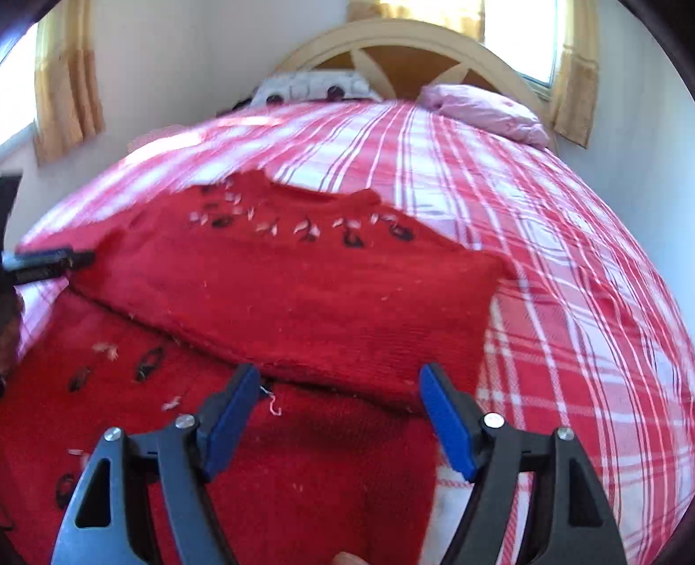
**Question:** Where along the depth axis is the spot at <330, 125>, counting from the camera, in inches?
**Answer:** Estimated at 24.2 inches.

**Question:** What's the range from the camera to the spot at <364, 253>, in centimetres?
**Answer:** Maybe 22.7 centimetres.

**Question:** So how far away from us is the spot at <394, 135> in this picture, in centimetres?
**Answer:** It's about 57.1 centimetres away.

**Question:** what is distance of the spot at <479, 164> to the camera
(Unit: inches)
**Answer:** Approximately 18.9 inches.

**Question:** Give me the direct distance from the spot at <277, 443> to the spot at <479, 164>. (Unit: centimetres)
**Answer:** Just about 58.0 centimetres.

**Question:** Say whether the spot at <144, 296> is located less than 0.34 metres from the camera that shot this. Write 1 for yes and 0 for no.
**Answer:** 1

